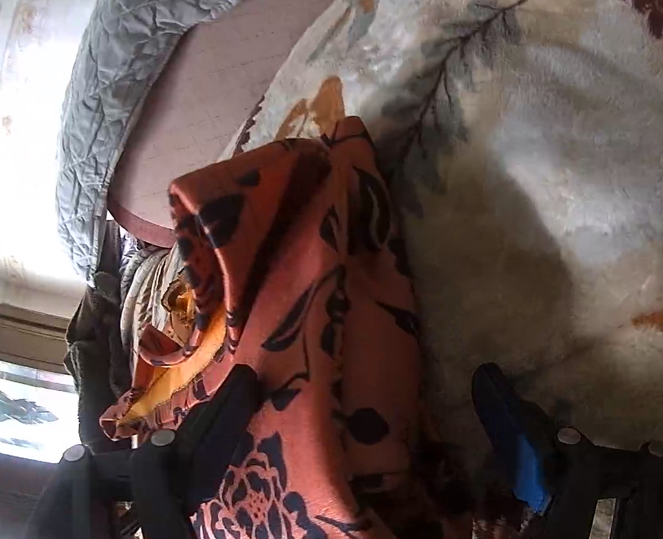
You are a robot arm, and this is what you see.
which of pixel x=596, y=105 and pixel x=294, y=77 does the camera see from farther away
(A) pixel x=596, y=105
(B) pixel x=294, y=77

(B) pixel x=294, y=77

Let me know the depth of pixel x=597, y=179.
(A) 0.216 metres
(B) 0.122 metres
(C) 0.069 metres

(C) 0.069 metres

In the actual world, pixel x=233, y=298 is how far from pixel x=596, y=105?
(A) 0.143 metres
(B) 0.392 metres
(C) 0.648 metres
(D) 0.237 metres

(A) 0.143 metres

